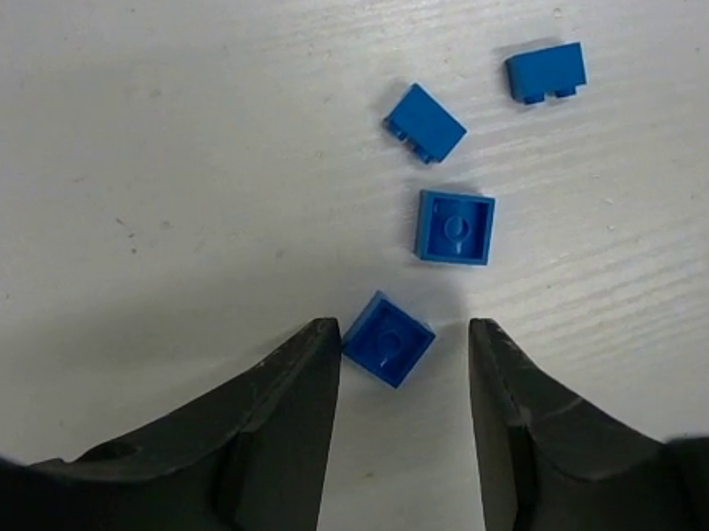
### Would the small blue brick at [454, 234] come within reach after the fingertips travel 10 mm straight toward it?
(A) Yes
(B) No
(B)

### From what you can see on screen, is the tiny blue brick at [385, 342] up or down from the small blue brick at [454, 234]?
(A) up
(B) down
(B)

